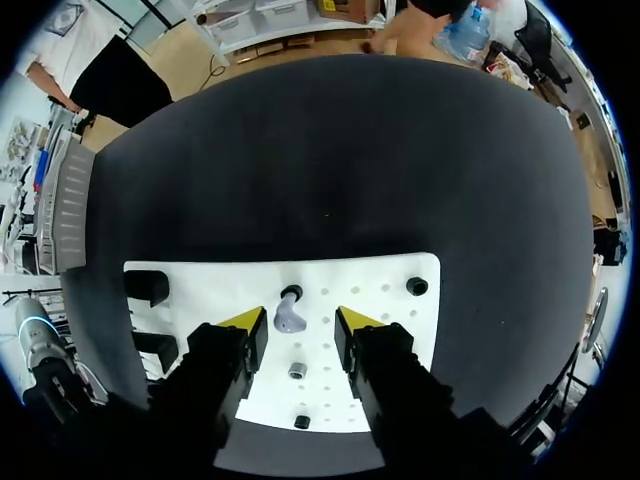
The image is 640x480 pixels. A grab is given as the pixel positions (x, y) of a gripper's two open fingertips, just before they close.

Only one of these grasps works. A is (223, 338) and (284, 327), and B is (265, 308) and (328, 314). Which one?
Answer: B

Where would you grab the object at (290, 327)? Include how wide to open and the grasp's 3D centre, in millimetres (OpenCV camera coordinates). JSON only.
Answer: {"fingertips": [[268, 313], [320, 293]], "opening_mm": 37, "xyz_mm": [-9, 44, 126]}

